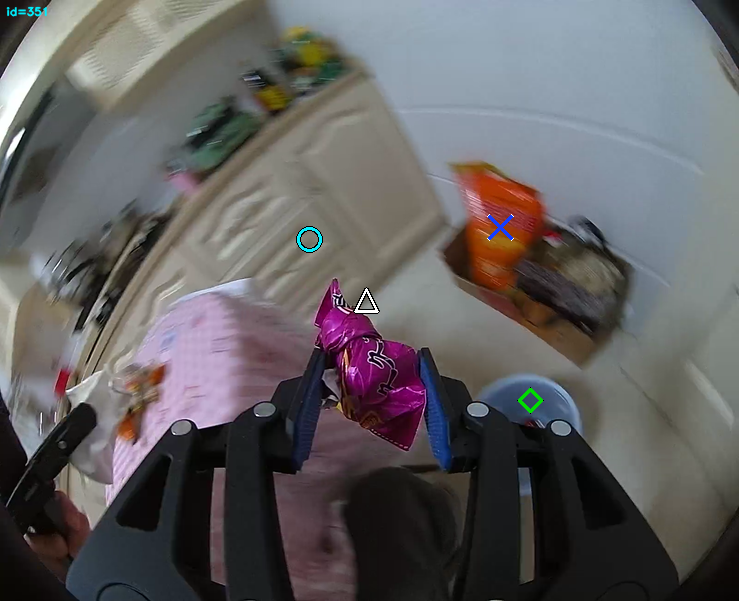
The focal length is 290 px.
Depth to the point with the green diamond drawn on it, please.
579 mm
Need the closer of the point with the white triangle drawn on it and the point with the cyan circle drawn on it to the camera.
the point with the cyan circle drawn on it
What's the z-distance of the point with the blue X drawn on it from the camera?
733 mm
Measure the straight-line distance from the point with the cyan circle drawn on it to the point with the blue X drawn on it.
619 mm
